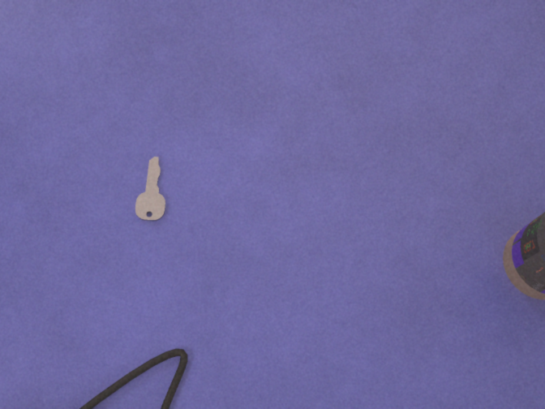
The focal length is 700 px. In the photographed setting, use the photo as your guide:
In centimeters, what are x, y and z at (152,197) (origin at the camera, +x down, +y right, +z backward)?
(-0.5, -8.0, -46.5)

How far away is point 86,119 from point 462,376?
0.301 m

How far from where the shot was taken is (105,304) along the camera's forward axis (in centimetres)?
44.3

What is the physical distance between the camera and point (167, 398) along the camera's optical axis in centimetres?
42.3

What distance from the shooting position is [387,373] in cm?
44.3

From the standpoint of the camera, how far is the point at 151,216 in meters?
0.464

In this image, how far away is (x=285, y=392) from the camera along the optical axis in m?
0.434

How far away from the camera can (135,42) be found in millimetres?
505

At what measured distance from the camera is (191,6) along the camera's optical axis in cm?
51.9

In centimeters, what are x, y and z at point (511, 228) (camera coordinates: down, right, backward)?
(1.6, 16.1, -48.1)

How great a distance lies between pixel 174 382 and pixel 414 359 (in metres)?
0.150

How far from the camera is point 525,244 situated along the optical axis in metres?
0.439
